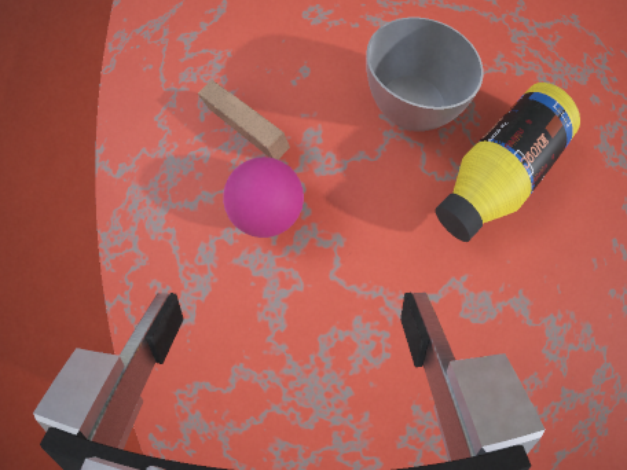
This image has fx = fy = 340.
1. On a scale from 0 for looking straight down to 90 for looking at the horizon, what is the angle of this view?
11°.
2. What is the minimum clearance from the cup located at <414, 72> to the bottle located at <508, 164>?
22 mm.
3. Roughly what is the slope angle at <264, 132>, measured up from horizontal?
1°.
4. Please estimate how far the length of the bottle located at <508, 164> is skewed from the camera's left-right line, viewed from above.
42°.
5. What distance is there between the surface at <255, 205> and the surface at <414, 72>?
169 mm.
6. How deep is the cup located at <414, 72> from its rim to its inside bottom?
55 mm.
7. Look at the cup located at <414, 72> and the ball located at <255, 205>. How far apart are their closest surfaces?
73 mm.
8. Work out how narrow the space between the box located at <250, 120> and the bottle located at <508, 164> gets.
112 mm.
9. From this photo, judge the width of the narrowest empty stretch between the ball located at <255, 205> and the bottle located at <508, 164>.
85 mm.
